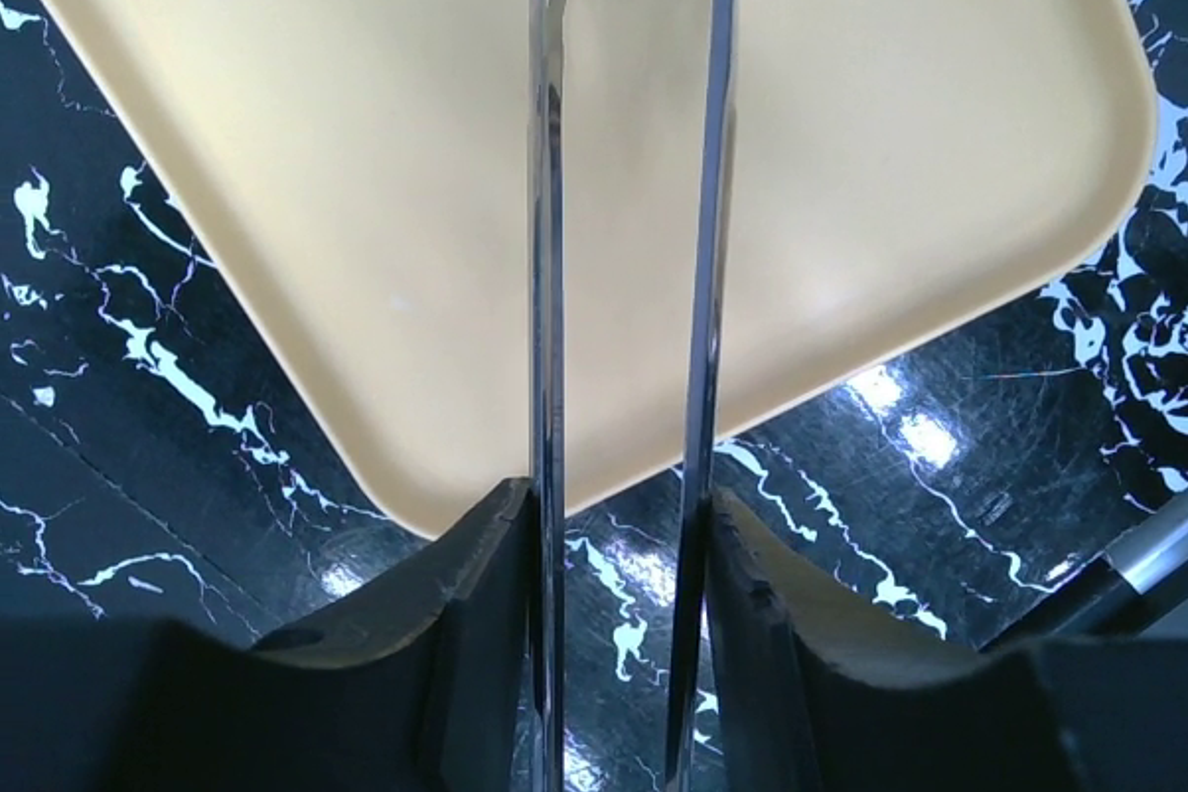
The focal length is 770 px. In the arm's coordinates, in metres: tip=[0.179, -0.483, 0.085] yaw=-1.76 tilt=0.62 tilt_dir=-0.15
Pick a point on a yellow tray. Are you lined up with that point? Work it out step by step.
Yellow tray: at (946, 93)
Where the gripper would land if it went straight down: (630, 418)
Error right in the image: about 0.076 m
Error up in the image: about 0.085 m
Image right, in the arm's axes = (cos(yaw), sin(yaw)) = (cos(-1.76), sin(-1.76)) = (-0.188, -0.982)
Image up, in the arm's axes = (-sin(yaw), cos(yaw)) = (0.982, -0.188)
Move = error right * image right + error up * image up = 0.076 * (-0.188, -0.982) + 0.085 * (0.982, -0.188) = (0.069, -0.091) m
New position = tip + move = (0.179, -0.483) + (0.069, -0.091) = (0.248, -0.574) m
Distance to move = sqrt(0.069^2 + (-0.091)^2) = 0.114 m
Lined up (within 0.02 m)? 0.114 >= 0.02, so no
